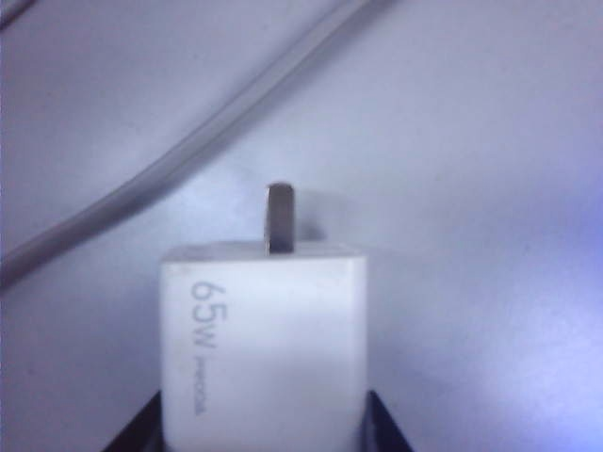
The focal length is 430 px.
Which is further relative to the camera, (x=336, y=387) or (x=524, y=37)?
(x=524, y=37)

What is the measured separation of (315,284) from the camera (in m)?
0.08

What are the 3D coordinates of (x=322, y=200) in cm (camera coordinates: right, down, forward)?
(0.4, -0.8, 12.3)

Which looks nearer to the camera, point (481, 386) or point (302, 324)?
point (302, 324)

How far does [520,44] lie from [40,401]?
0.582 feet

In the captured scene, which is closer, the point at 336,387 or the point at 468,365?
the point at 336,387

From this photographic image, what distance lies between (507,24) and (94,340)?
0.494 feet

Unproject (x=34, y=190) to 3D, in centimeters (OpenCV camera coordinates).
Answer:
(-8.5, -1.1, 13.2)

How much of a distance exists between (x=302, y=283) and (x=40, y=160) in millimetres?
101

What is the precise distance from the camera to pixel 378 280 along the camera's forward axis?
0.12 m

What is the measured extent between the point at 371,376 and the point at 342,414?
0.04 metres

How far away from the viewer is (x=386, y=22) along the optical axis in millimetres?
119

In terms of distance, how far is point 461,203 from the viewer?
119mm

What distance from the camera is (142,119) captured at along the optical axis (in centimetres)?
12.7

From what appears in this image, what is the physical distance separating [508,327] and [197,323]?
8.7 centimetres

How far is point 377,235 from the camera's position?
0.401ft

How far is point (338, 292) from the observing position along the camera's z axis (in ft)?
0.26

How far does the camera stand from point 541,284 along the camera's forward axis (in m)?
0.12

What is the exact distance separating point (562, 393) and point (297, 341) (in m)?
0.09

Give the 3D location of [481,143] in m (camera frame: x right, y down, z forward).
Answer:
(0.047, -0.023, 0.118)

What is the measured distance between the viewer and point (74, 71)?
0.422 feet
